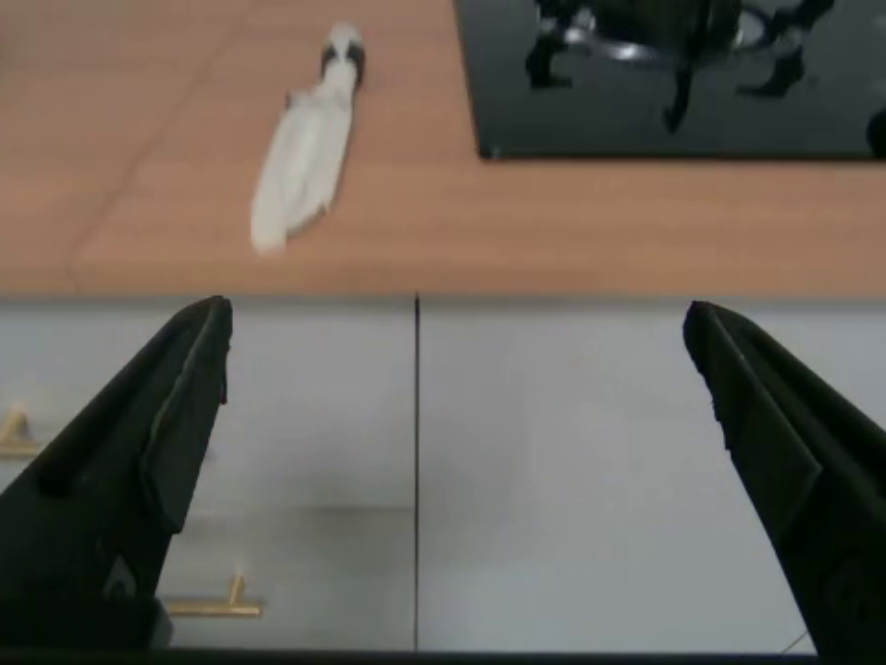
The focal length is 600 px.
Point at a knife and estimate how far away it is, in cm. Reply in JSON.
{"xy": [307, 163], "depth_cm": 27.6}
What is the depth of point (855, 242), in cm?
25.4
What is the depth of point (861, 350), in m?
0.289
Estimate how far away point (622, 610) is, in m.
0.560
